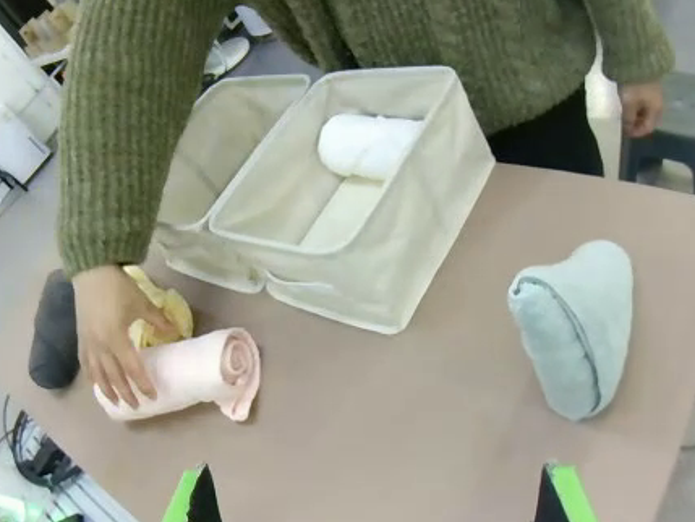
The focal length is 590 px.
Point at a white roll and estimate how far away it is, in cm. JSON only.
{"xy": [366, 146], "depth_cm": 71.0}
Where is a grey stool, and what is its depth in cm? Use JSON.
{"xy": [694, 136], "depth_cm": 120.2}
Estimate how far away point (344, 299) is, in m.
0.624
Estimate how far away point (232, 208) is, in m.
0.679
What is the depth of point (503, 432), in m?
0.537
